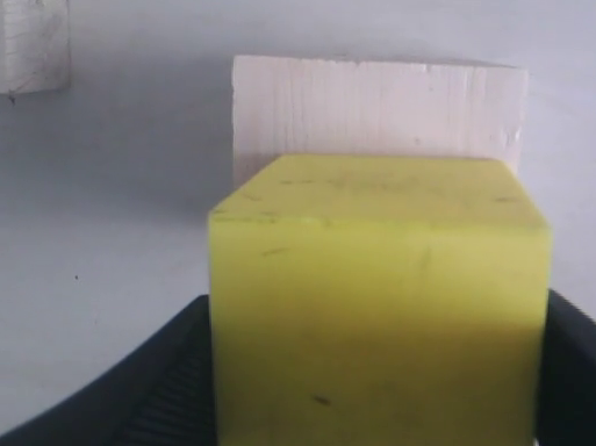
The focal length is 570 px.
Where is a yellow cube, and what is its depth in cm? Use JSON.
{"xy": [381, 281], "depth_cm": 9.3}
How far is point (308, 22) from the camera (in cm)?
23.3
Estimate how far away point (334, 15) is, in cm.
23.1
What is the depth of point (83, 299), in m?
0.273
